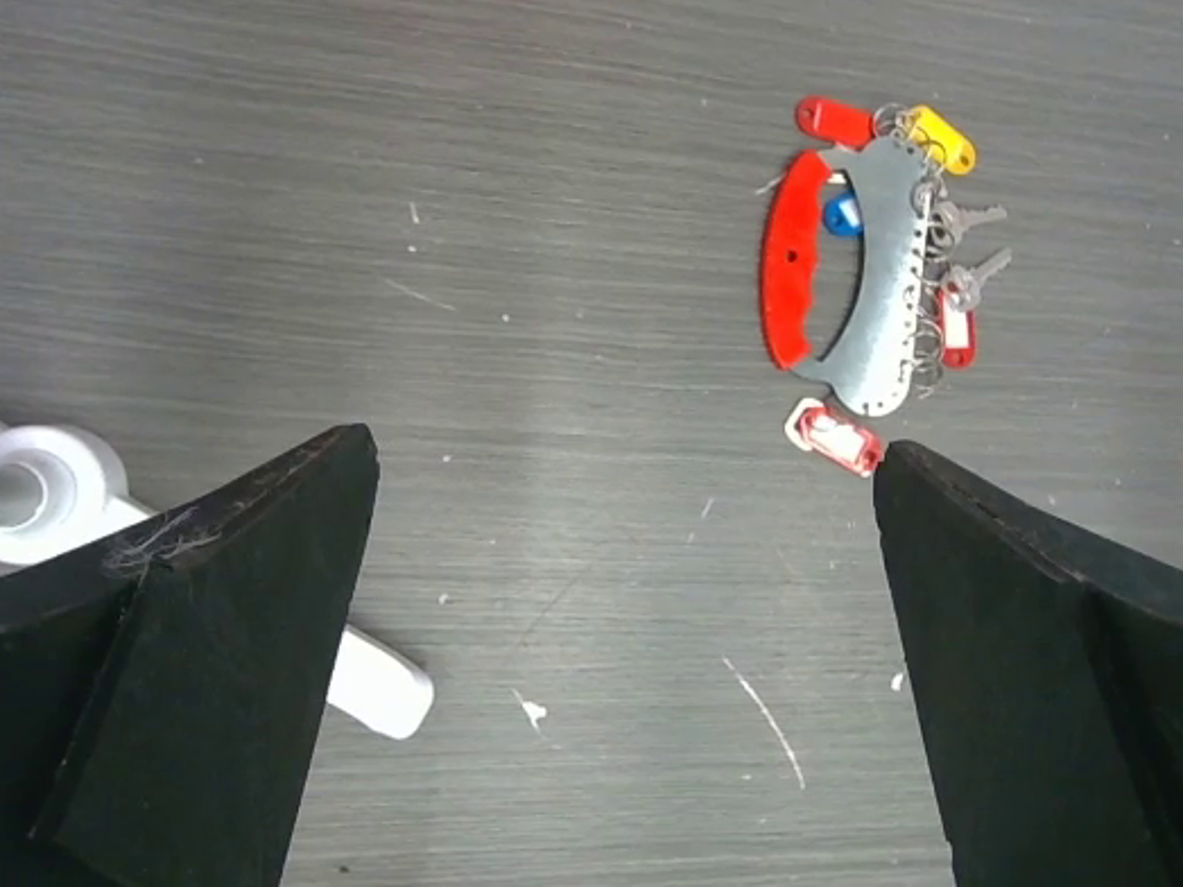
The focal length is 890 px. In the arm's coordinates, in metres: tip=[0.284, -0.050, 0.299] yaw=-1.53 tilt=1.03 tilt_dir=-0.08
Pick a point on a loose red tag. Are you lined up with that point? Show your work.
Loose red tag: pixel (838, 437)
Where the gripper would land, going straight down: (508, 458)
Error right in the image ≈ 0.170 m
Error up in the image ≈ 0.012 m
Image right, in the arm's axes = (cos(yaw), sin(yaw)) = (cos(-1.53), sin(-1.53)) = (0.041, -0.999)
Image up, in the arm's axes = (-sin(yaw), cos(yaw)) = (0.999, 0.041)
Move = error right * image right + error up * image up = 0.170 * (0.041, -0.999) + 0.012 * (0.999, 0.041) = (0.019, -0.169) m
Goal = tip + move = (0.284, -0.050) + (0.019, -0.169) = (0.303, -0.219) m
Length of the move = sqrt(0.019^2 + (-0.169)^2) = 0.170 m
Lined up (within 0.02 m)? 0.170 >= 0.02, so no
